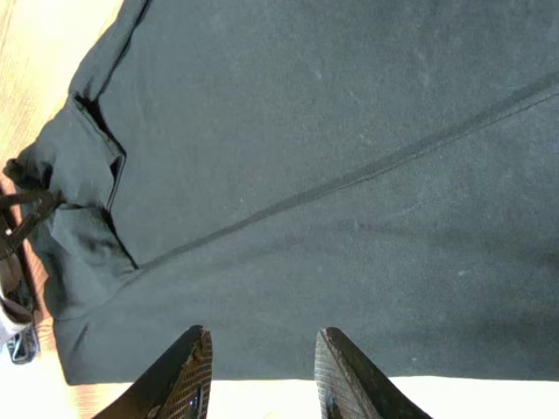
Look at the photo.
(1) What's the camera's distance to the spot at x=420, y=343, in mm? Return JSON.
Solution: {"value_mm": 221}
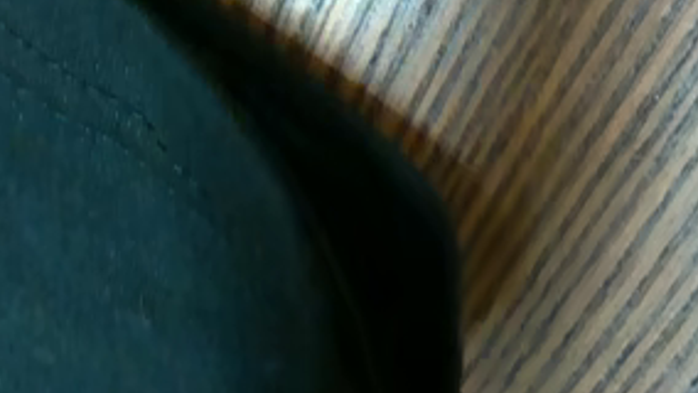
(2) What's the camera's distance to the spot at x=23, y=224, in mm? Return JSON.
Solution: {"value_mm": 109}
